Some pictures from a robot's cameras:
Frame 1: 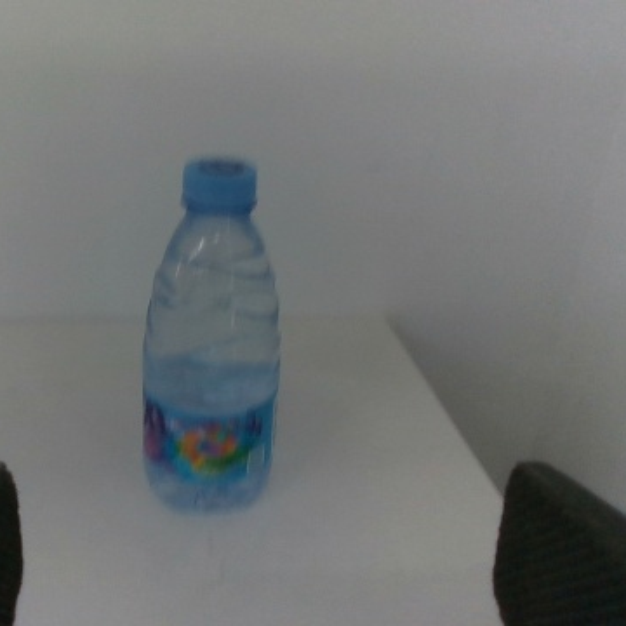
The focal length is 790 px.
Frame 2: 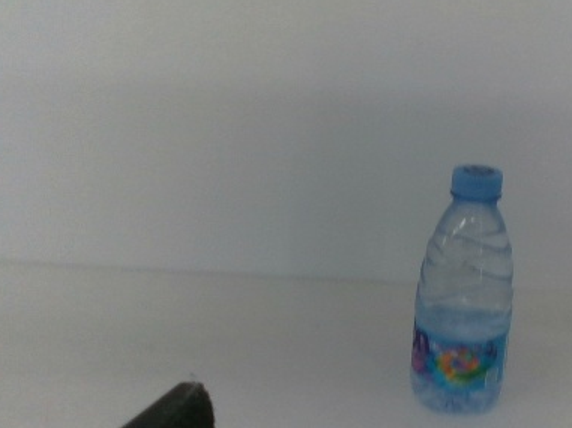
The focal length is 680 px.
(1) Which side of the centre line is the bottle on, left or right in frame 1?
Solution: Left.
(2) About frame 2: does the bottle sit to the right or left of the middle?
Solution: Right.
